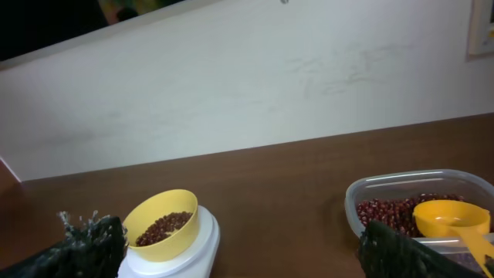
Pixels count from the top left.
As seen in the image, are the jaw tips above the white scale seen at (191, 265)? yes
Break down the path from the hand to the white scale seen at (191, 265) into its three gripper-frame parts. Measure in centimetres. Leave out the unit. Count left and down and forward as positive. (7.8, 24.0, 17.6)
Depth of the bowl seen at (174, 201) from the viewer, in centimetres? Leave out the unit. 42.8
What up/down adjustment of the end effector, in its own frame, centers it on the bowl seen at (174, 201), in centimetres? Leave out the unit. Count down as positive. 20.4
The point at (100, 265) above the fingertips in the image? no
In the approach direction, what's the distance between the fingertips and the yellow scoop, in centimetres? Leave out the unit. 15.4
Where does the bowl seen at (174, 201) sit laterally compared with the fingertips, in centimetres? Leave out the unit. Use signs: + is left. 12.3
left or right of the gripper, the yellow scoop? right
